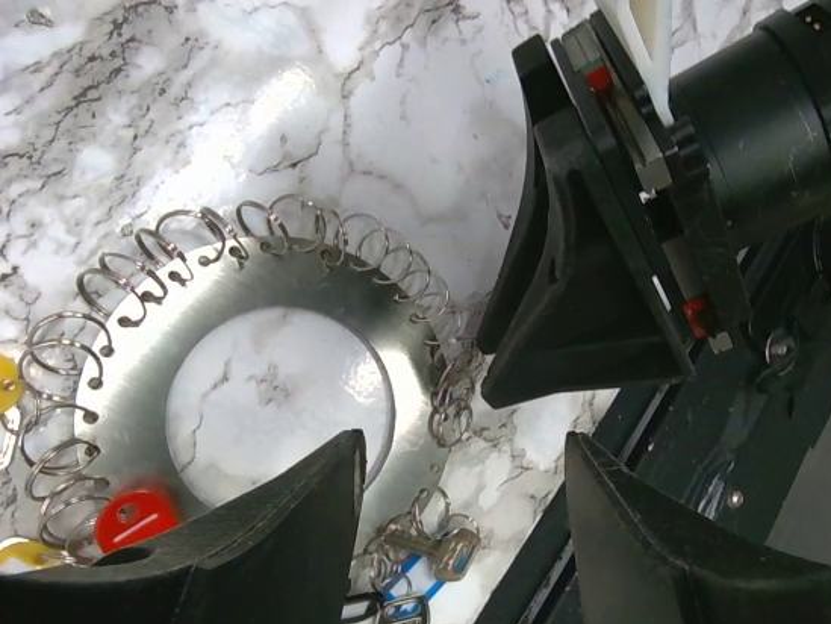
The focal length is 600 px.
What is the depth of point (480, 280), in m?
0.275
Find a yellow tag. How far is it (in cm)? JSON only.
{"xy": [11, 386], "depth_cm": 18.9}
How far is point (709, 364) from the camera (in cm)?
35.5
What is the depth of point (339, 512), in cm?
12.3
